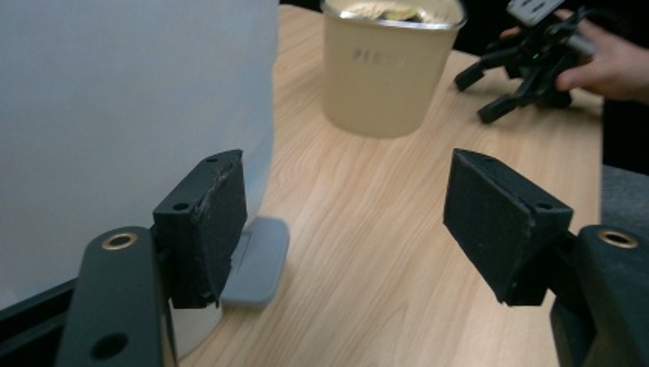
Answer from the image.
Range to the spot at (467, 202)? Answer in a sentence.
Answer: It's about 99 millimeters away.
If you stretched a string from the spot at (467, 202) straight to the spot at (571, 80), how long would it be? Tell me briefly.
Answer: roughly 384 millimeters
What's the distance to the spot at (571, 80) from the camera position? Answer in a sentence.
Answer: It's roughly 374 millimeters from the lens.
Along the viewing direction, how far away is the spot at (216, 279)? Answer in a sentence.
Answer: The depth is 85 millimeters.
For this image, determine the depth of the spot at (346, 23). Answer in a sentence.
Answer: It's roughly 303 millimeters from the lens.
Please tell me the depth of the spot at (377, 199) as seen from the camera. Answer in a sentence.
Answer: It's 321 millimeters away.
